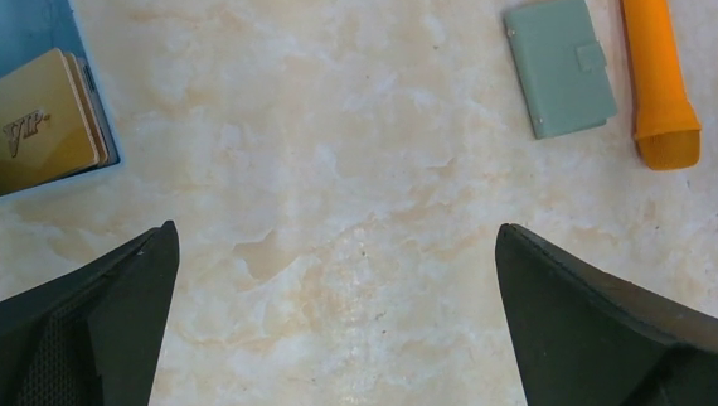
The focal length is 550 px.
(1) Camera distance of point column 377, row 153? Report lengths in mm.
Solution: approx. 386 mm
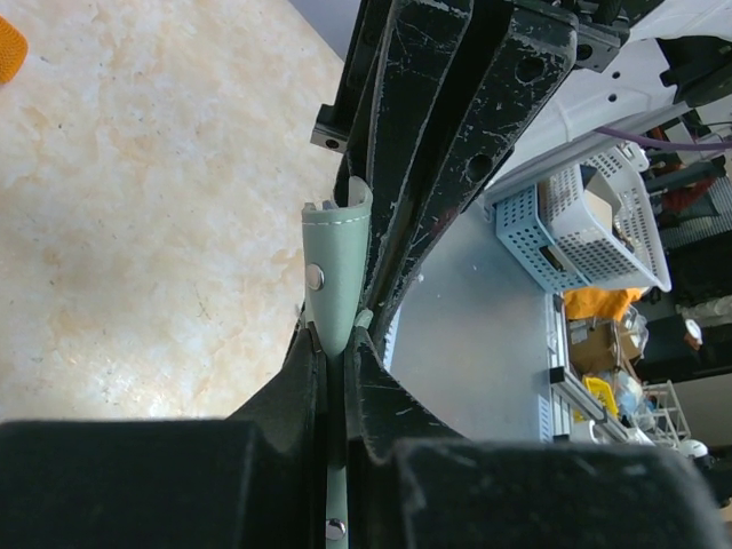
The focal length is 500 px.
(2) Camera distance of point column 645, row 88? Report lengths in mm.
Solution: approx. 440 mm
